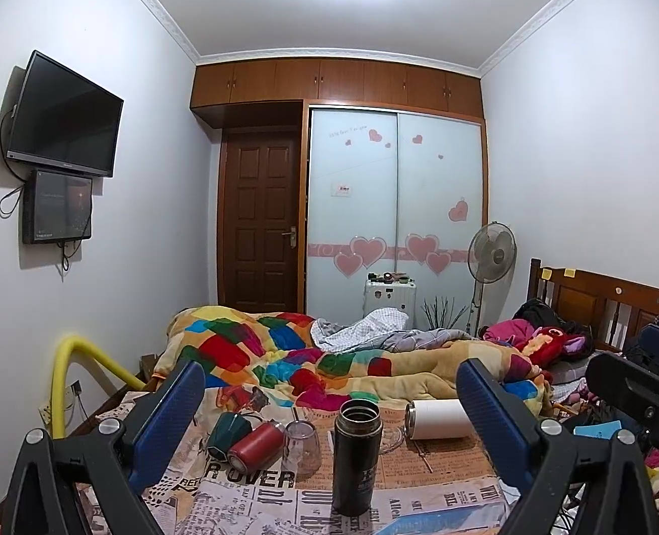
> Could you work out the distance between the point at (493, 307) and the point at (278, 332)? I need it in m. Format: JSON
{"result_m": 1.84}
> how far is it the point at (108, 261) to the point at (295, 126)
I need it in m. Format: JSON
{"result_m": 2.25}
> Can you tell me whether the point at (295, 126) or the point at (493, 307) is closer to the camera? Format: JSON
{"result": "point at (493, 307)"}
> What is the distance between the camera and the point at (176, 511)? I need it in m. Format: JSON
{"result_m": 0.34}
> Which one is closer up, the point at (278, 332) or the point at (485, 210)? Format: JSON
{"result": "point at (278, 332)"}
